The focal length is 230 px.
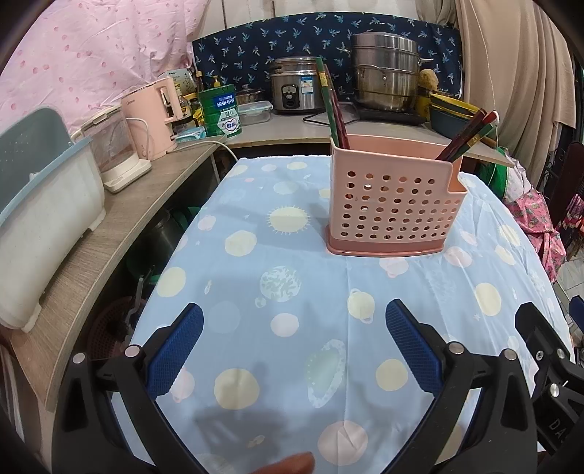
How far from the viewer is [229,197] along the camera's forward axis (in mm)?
416

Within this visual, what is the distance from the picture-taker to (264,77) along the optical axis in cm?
97.5

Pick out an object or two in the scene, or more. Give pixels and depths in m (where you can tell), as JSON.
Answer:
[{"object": "pink kettle", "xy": [153, 113], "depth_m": 0.499}, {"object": "white bin", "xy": [40, 218]}, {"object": "tabletop", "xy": [256, 292], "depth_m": 0.264}, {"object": "pink perforated holder", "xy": [392, 204], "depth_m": 0.238}, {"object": "clear kettle", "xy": [113, 149]}]

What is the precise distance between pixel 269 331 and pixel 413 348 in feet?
0.58

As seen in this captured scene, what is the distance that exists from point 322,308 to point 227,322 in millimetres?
110

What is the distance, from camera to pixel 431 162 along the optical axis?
0.20 m

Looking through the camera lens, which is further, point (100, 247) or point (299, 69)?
point (299, 69)

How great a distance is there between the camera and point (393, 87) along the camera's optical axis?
624mm

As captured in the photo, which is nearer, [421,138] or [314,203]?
[314,203]

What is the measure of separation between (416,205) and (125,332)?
0.77m

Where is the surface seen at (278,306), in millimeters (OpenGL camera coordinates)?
(-16, -81, -249)

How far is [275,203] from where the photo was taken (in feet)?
1.28

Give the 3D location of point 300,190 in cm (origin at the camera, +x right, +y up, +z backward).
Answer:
(1.6, 8.8, -42.0)

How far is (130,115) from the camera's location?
1.496 feet

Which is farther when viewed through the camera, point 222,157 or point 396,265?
point 222,157

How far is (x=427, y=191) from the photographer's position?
0.736 feet

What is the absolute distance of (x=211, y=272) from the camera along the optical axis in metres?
0.29

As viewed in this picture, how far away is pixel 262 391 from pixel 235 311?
3.87 inches
